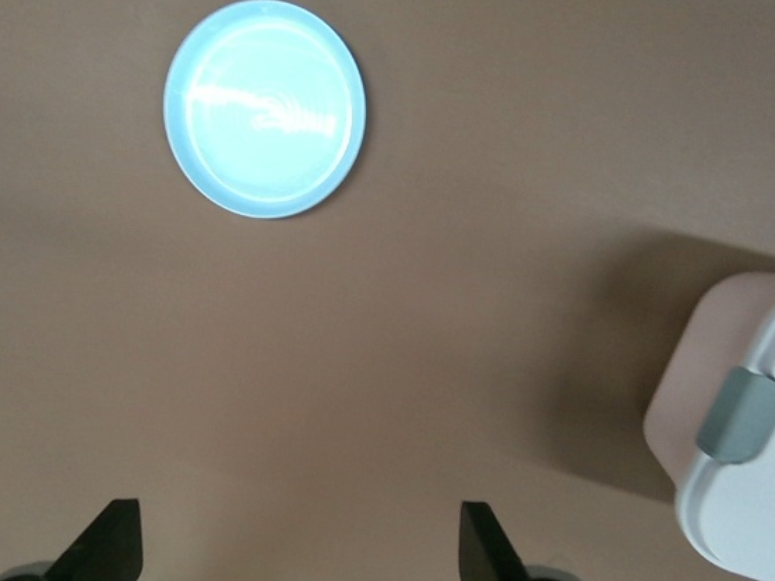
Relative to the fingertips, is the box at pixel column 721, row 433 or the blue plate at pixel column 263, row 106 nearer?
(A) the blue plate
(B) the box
B
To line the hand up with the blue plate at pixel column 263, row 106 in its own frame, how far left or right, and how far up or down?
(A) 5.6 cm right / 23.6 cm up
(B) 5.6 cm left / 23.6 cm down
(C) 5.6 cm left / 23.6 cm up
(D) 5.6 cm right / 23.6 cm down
C
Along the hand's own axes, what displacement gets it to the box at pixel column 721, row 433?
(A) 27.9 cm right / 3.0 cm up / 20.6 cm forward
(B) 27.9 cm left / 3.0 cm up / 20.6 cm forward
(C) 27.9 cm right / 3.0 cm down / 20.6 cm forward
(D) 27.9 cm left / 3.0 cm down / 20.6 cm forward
C
